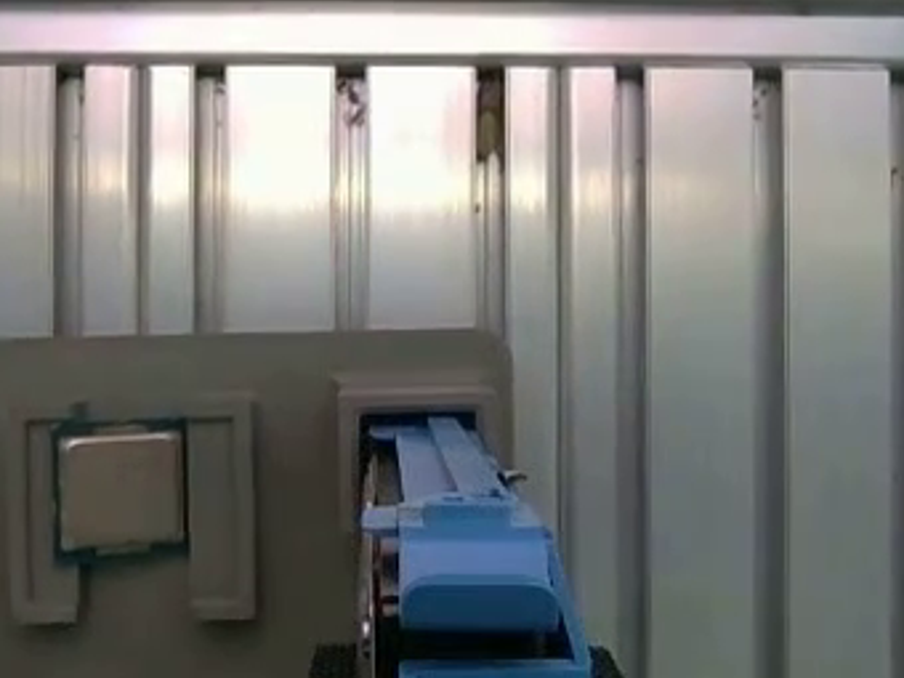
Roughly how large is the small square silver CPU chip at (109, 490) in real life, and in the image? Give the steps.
True span ≈ 3.3 cm
Edge pixels: (56, 492), (181, 488)
Apparent span = √((181 - 56)² + (492 - 488)²) = 125 px
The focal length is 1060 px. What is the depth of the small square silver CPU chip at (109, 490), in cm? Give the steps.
Distance = focal length × true span / apparent span = 1060 × 3.3 / 125 = 28.0 cm
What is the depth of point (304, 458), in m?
0.289
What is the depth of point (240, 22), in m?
0.304
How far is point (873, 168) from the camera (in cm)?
30.6
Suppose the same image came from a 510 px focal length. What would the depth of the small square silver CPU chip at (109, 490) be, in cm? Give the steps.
Distance = focal length × true span / apparent span = 510 × 3.3 / 125 = 13.5 cm
